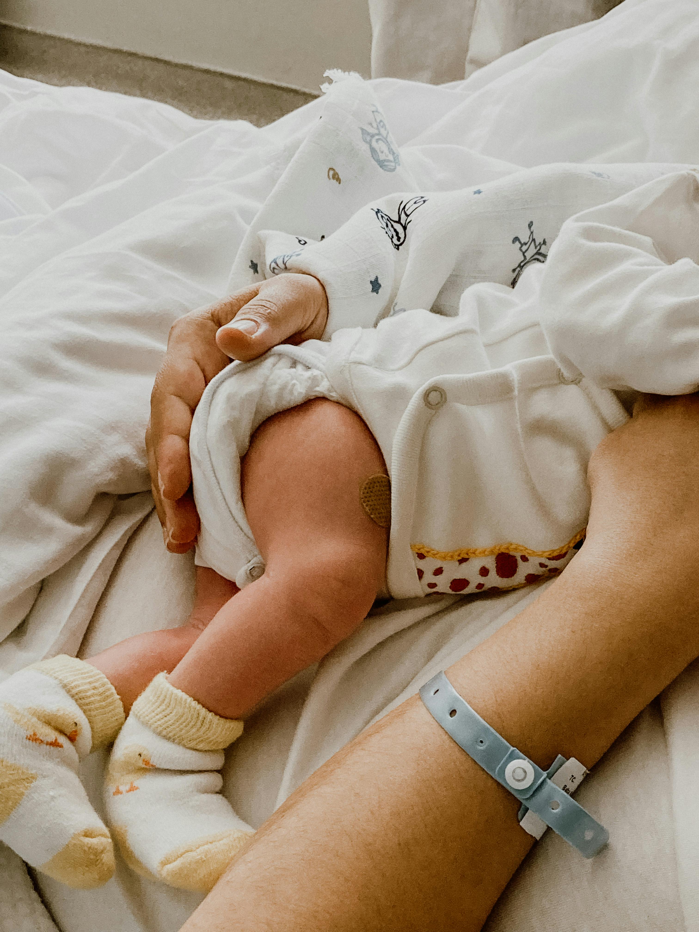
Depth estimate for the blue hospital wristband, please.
Approximately 13.4 inches.
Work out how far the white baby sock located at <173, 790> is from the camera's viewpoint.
Approximately 15.2 inches.
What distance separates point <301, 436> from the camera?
Approximately 17.6 inches.
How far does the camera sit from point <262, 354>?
Approximately 18.1 inches.
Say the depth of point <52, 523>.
Approximately 17.7 inches.
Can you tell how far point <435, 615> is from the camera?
Approximately 17.6 inches.
